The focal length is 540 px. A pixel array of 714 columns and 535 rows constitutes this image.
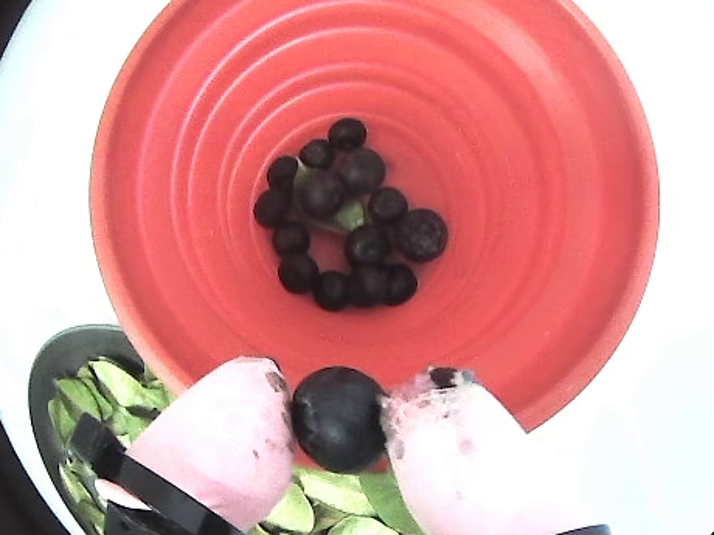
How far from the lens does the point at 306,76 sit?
0.183 meters

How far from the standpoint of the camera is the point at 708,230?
18.8 cm

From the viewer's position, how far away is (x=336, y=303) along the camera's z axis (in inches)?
6.89

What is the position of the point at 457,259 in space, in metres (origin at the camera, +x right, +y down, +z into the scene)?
(0.034, -0.003, 0.181)

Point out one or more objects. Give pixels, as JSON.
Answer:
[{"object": "cup", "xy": [536, 109]}]

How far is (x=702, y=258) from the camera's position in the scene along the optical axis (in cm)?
18.7

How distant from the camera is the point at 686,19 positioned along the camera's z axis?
0.191m

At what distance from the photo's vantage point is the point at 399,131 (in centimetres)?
18.8

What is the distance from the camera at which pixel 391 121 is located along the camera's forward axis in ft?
0.615

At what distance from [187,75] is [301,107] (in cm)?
4.0

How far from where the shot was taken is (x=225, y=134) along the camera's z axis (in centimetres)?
17.6

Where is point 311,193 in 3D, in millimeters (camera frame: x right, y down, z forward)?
(-15, -24, 175)
